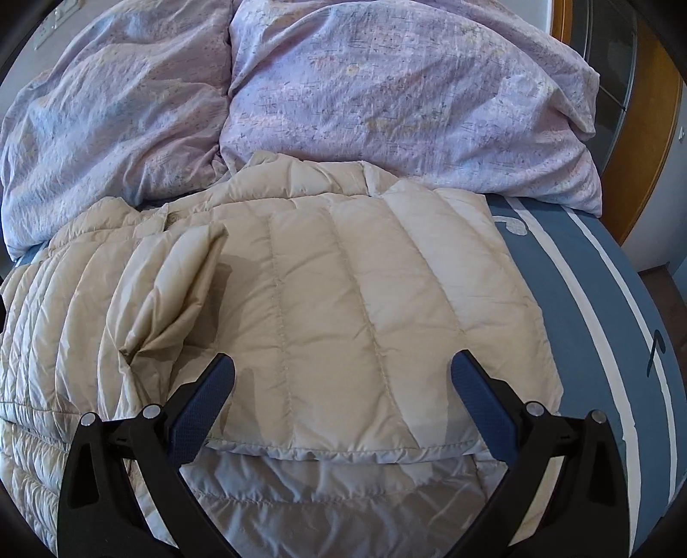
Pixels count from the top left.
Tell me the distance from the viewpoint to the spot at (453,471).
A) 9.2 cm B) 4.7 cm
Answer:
A
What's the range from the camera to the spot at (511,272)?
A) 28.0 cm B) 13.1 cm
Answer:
B
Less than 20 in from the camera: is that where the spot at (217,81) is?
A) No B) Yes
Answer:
B
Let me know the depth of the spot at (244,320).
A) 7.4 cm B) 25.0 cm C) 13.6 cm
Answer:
C
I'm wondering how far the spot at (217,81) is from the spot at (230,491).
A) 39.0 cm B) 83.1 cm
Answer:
A
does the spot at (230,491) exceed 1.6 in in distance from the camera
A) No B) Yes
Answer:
B
